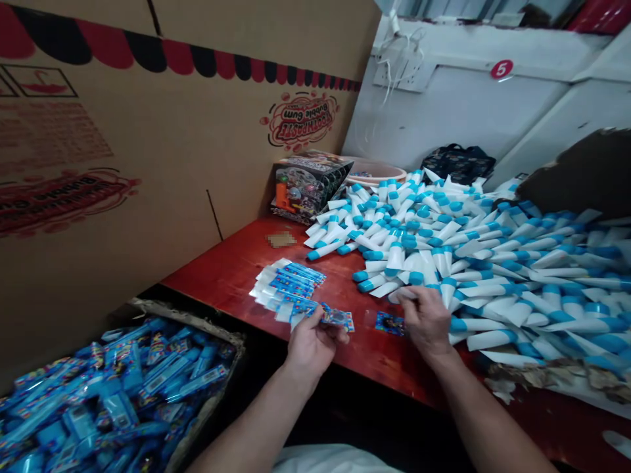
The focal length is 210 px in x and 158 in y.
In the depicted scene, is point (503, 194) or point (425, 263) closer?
point (425, 263)

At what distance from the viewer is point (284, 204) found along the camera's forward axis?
60.8 cm

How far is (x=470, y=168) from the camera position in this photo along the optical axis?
2.230 ft

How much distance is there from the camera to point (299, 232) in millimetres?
577

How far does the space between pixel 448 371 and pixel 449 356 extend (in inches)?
0.87

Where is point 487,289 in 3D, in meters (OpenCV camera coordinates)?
(0.349, 0.143, 0.402)

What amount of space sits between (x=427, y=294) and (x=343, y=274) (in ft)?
0.671

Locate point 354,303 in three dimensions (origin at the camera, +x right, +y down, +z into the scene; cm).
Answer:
(8.1, 18.5, 42.7)

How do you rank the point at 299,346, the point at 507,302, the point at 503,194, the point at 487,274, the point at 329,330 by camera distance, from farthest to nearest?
the point at 503,194 → the point at 487,274 → the point at 507,302 → the point at 329,330 → the point at 299,346

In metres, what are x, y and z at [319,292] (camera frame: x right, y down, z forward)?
(0.010, 0.159, 0.444)

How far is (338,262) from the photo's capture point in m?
0.514

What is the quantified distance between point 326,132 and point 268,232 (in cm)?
49.3

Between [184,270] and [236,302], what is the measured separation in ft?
0.510

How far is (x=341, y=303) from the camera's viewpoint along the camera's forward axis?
16.82 inches

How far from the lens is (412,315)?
1.005 ft

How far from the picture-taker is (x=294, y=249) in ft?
1.728

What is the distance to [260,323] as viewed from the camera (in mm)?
374

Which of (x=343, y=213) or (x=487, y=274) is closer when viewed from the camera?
(x=487, y=274)

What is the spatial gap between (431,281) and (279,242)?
0.367 metres

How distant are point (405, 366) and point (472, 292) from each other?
228mm

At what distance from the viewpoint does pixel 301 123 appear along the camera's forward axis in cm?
53.7

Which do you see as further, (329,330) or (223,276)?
(223,276)

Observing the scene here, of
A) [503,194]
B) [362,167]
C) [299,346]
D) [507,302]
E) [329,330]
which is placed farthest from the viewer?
[362,167]
